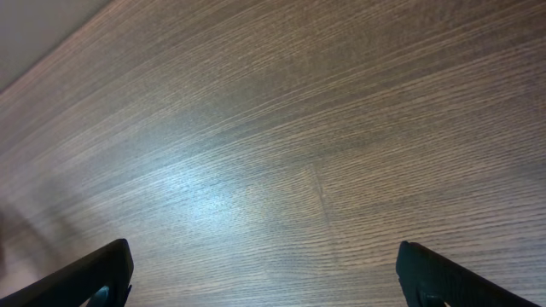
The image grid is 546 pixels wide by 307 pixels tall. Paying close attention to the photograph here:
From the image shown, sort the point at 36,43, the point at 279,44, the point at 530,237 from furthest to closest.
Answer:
the point at 36,43 → the point at 279,44 → the point at 530,237

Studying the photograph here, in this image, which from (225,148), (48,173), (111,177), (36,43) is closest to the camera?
(225,148)

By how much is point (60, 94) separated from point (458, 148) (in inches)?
19.86

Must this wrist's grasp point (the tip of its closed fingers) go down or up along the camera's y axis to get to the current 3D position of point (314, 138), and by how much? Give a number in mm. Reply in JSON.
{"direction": "up", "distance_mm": 48}

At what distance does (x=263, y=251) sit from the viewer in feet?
0.919

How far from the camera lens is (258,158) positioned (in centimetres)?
28.1

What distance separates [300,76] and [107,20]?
286mm

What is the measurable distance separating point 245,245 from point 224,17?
0.794ft

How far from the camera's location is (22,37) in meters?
0.374

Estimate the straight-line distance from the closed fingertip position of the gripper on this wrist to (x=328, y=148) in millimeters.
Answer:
171

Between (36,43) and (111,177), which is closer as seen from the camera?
(111,177)

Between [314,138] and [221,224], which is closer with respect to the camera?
[314,138]

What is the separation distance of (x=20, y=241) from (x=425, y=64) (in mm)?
627

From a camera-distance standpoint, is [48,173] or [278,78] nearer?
[278,78]

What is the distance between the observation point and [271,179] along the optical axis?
0.903 feet

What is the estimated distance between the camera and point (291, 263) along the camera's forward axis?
10.56 inches

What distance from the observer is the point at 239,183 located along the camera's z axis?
29.0 centimetres

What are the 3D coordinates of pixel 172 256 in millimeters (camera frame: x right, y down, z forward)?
(-115, 123, 326)

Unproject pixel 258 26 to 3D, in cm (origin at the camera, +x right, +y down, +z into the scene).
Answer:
(-1.2, -12.8, 27.9)

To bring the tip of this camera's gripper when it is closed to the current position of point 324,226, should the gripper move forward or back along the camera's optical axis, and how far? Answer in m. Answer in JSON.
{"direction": "forward", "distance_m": 0.161}

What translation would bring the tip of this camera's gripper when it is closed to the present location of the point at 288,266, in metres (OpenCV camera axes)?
(0.018, 0.076, 0.175)

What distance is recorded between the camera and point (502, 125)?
20.3cm

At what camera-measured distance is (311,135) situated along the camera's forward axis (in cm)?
25.9

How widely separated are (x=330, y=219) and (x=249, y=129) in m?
0.119

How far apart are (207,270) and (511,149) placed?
300 mm

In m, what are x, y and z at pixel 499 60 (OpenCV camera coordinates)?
(0.170, -0.069, 0.203)

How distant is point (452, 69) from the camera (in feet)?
0.703
